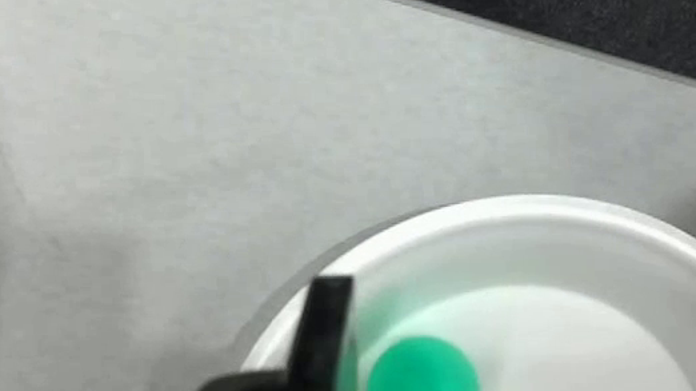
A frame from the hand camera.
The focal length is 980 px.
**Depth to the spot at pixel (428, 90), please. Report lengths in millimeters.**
around 343 millimeters

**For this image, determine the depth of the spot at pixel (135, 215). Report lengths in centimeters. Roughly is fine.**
around 35 centimeters

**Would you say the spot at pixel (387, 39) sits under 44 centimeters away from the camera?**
yes

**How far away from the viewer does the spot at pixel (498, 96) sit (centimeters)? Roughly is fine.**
around 34 centimeters

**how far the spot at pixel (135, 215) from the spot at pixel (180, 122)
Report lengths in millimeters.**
around 36 millimeters

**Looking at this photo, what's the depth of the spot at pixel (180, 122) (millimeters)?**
around 341 millimeters

